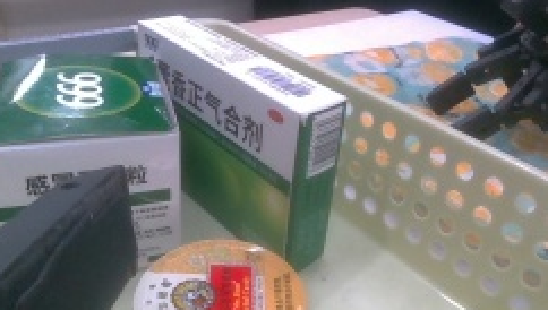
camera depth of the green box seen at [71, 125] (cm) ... 21
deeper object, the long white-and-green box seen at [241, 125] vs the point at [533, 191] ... long white-and-green box seen at [241, 125]
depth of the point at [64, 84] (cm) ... 24
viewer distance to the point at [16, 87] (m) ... 0.23
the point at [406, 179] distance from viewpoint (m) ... 0.25
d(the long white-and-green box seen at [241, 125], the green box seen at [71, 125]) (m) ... 0.07
